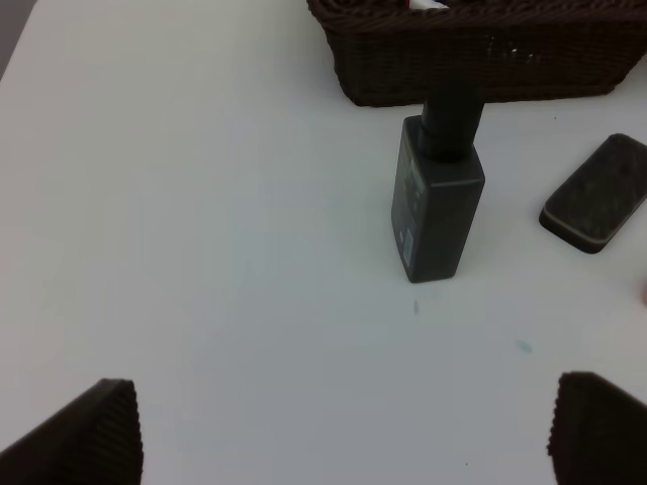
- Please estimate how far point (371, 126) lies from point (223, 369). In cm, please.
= 23.7
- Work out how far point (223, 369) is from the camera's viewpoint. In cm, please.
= 37.6
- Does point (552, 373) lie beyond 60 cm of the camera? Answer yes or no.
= No
